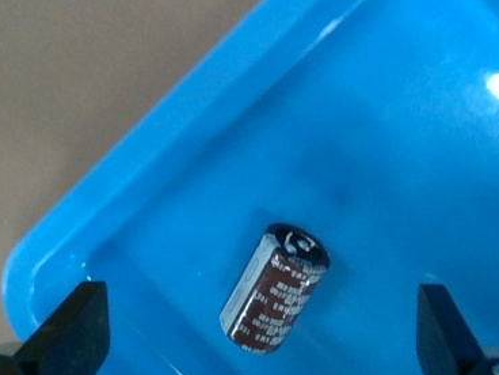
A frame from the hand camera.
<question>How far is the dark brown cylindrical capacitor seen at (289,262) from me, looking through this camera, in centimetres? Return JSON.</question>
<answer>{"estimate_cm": 20.5}</answer>
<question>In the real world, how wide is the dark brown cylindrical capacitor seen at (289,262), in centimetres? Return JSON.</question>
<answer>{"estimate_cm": 2.7}</answer>
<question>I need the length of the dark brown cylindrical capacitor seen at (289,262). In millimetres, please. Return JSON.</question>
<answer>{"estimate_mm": 53}</answer>
